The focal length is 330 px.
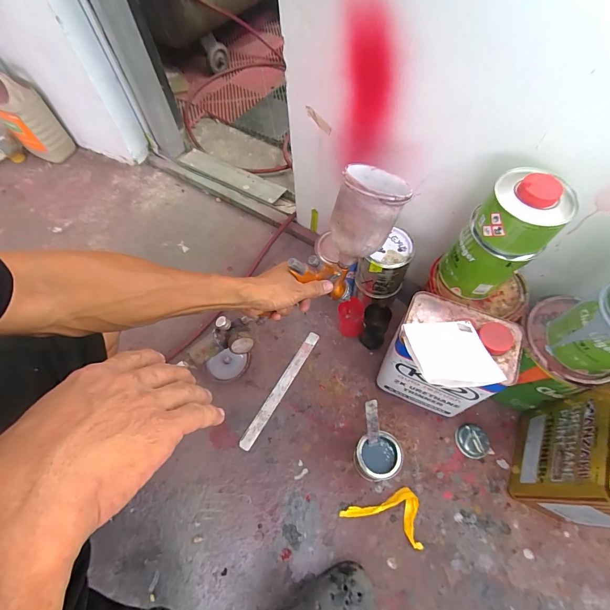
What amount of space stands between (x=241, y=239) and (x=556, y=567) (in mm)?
958

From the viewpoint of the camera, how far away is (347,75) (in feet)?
1.729

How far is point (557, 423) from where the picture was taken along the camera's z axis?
0.533 m

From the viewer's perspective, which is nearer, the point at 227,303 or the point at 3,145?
the point at 227,303

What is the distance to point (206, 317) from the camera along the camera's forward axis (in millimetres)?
805

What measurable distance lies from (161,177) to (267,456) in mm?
922

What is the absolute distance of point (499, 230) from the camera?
0.434 meters

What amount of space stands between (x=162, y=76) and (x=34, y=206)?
58.6 centimetres

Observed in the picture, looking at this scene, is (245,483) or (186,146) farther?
(186,146)

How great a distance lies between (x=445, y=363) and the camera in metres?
0.461

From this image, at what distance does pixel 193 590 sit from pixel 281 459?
0.241 meters

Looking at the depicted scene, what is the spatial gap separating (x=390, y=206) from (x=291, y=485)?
1.735 ft

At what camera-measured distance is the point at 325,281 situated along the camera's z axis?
1.722ft

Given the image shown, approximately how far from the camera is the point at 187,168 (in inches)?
41.17

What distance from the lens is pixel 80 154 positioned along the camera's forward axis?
46.46 inches

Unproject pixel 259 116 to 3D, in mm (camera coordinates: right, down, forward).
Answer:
(-168, -687, 1196)

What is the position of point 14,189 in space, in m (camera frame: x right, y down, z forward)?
(-0.958, -0.382, 1.081)

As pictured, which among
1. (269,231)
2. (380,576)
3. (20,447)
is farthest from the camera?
(269,231)

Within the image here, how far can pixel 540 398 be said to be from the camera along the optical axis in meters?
0.593

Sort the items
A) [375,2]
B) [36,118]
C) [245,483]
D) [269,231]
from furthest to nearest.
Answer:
1. [36,118]
2. [269,231]
3. [245,483]
4. [375,2]

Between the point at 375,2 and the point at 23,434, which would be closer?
the point at 23,434

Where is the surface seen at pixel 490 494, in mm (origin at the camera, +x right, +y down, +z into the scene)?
(344, 352, 608)

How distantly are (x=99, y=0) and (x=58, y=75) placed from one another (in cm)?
27.5
